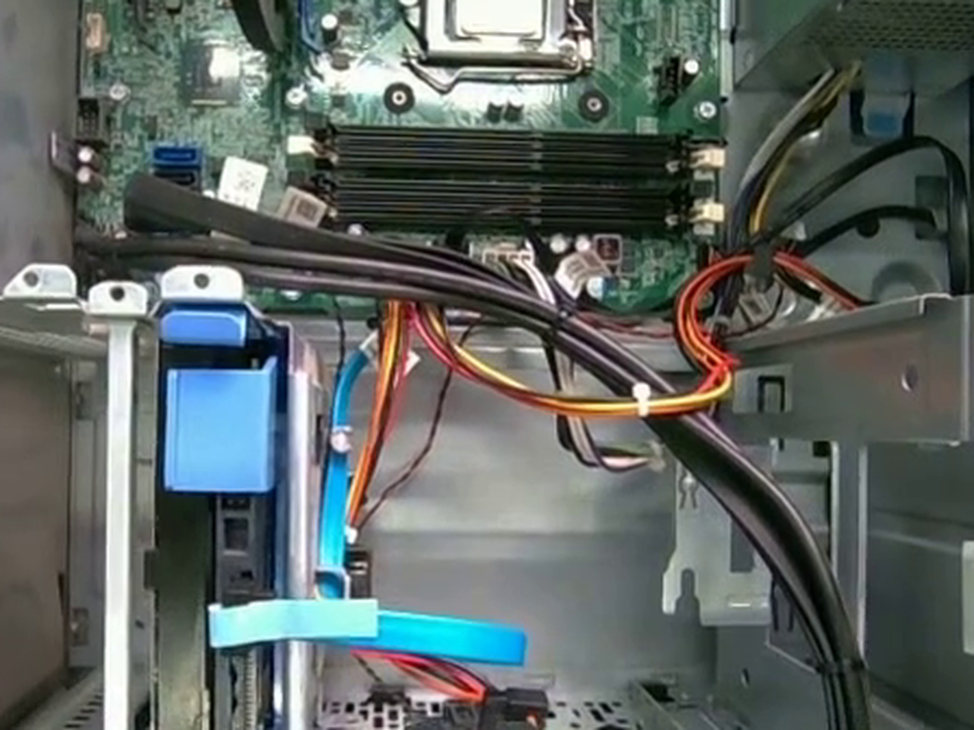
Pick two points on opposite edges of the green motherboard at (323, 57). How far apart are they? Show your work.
True size ≈ 24.5 cm
Opposite edges: (83, 57), (718, 57)
Apparent size = 718 - 83 = 635 px
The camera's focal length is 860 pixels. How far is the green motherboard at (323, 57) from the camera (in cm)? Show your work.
Distance = focal length × true size / apparent size = 860 × 24.5 / 635 = 33.2 cm
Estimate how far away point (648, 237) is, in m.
0.33
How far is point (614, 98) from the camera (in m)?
0.33
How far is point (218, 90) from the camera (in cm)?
32.6
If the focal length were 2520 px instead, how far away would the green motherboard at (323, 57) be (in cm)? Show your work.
Distance = focal length × true size / apparent size = 2520 × 24.5 / 635 = 97.2 cm
